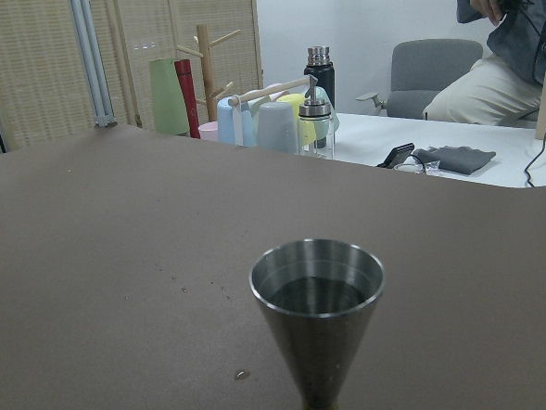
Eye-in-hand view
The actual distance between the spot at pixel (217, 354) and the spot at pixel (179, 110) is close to 28 inches.
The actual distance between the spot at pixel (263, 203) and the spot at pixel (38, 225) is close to 10 inches.
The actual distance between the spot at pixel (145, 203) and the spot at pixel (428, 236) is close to 13 inches.
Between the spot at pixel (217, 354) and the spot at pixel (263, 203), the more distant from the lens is the spot at pixel (263, 203).
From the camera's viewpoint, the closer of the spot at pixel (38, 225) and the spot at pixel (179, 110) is the spot at pixel (38, 225).
